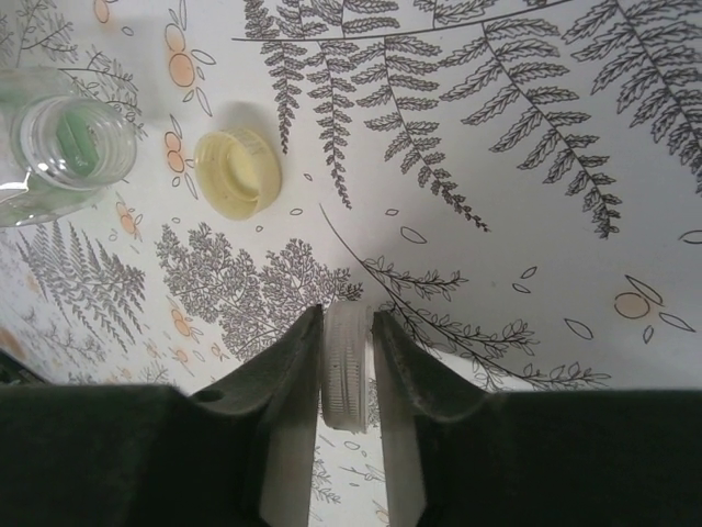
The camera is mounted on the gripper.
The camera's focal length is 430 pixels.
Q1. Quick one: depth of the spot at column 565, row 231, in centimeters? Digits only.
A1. 10.5

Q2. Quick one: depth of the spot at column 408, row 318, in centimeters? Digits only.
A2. 14.4

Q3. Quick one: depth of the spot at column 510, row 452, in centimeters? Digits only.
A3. 3.6

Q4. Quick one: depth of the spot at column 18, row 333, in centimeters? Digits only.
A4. 41.0

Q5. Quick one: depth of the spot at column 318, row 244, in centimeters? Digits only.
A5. 15.1

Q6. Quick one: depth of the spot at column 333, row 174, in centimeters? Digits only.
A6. 13.5

